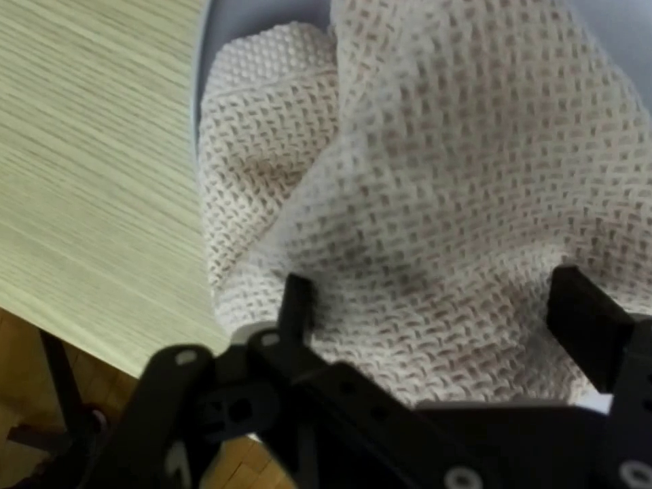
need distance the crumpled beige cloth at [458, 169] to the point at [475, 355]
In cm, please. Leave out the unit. 5.4
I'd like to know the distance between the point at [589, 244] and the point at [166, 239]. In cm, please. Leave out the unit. 16.8
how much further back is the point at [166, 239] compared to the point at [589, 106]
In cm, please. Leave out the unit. 9.0
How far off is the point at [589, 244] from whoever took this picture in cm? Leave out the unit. 15.0
